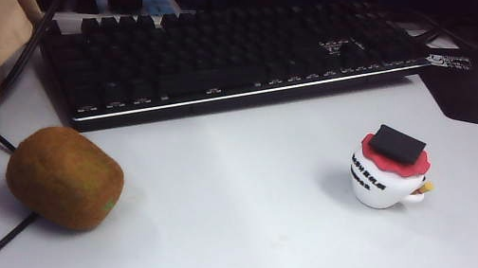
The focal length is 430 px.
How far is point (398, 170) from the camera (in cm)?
30.5
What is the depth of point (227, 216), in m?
0.308
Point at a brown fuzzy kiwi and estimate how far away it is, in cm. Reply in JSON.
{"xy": [65, 178], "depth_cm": 25.2}
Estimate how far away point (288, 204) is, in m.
0.329
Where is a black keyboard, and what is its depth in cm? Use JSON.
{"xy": [221, 56], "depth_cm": 42.1}
